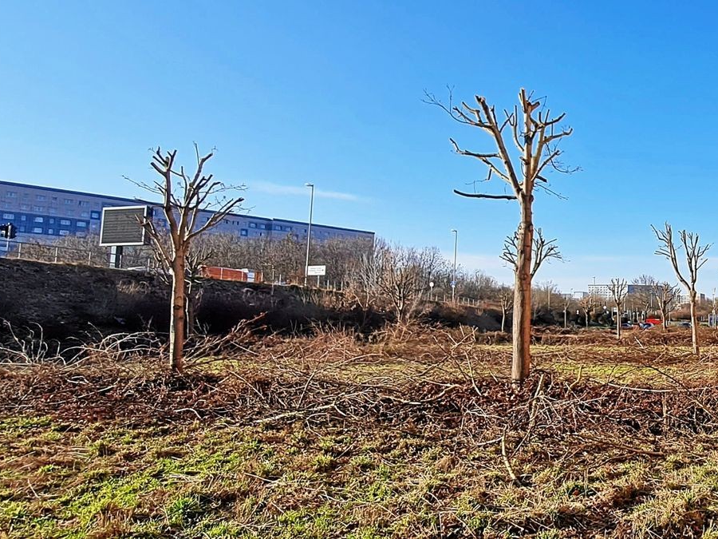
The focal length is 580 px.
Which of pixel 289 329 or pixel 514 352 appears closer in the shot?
pixel 514 352

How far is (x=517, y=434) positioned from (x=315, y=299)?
2712 centimetres

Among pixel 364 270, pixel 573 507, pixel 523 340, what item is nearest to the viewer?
pixel 573 507

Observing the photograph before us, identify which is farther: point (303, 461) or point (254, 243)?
point (254, 243)

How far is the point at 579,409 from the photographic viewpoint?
691 centimetres

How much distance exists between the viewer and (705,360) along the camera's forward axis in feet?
41.0

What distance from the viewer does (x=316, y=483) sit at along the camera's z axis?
4.65m

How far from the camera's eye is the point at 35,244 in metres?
32.0

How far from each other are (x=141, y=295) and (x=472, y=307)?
24.3m

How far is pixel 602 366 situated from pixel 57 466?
33.5 feet

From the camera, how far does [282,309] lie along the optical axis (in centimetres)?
3046

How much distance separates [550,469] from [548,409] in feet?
5.54

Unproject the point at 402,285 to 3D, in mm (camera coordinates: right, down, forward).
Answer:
(1712, 639, 23152)

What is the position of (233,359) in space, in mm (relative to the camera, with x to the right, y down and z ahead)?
(-2177, 1560, 9969)

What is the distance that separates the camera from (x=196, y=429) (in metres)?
6.51

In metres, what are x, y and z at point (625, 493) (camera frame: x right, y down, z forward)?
(2.01, 1.70, 4.48)

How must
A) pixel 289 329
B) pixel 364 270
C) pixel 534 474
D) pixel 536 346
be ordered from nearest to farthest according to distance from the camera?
1. pixel 534 474
2. pixel 536 346
3. pixel 289 329
4. pixel 364 270

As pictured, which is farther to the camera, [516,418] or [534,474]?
[516,418]

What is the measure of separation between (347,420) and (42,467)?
131 inches

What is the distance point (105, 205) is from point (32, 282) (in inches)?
2227

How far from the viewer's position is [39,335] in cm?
2108

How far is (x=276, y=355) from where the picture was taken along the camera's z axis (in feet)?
32.9

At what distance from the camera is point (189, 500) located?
411 cm
